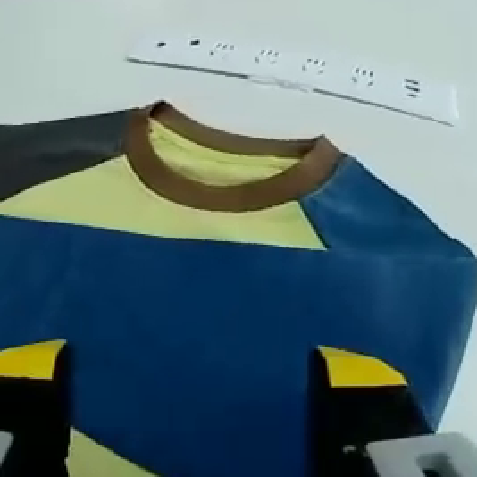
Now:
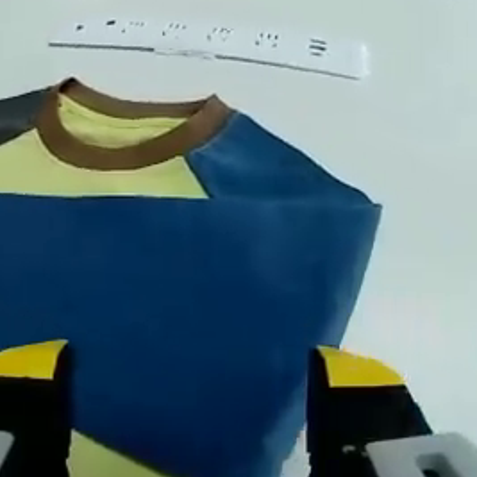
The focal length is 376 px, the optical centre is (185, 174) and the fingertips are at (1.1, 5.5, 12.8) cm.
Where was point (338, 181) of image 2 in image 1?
[446, 235]
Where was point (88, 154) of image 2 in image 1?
[189, 190]
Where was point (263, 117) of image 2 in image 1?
[369, 160]
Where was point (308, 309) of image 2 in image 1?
[414, 366]
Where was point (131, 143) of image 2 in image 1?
[238, 182]
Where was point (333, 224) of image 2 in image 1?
[442, 280]
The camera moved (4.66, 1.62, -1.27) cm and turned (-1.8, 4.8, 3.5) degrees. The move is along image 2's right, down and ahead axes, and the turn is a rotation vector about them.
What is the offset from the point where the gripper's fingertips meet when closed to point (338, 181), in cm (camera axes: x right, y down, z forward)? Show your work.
Match in image 1: (446, 235)
Lens distortion: too large to triangulate
Depth ~ 19.8 cm
Right of the camera ~ 8.6 cm
Down from the camera ~ 0.4 cm
Offset = (right, down, depth) - fingertips = (8.6, 0.4, 19.8) - (1.1, 5.5, 12.8) = (7.5, -5.1, 7.0) cm
Between the fingers? no
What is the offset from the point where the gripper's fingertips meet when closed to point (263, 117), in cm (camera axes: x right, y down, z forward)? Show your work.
Match in image 1: (369, 160)
Lens distortion: too large to triangulate
Depth ~ 24.0 cm
Right of the camera = (x - centre x) * depth / focal length = (263 - 185) * 24.0 / 376 = 5.0 cm
Down from the camera = (y - centre y) * depth / focal length = (117 - 174) * 24.0 / 376 = -3.6 cm
Offset = (right, down, depth) - fingertips = (5.0, -3.6, 24.0) - (1.1, 5.5, 12.8) = (3.9, -9.1, 11.2) cm
Between the fingers? no
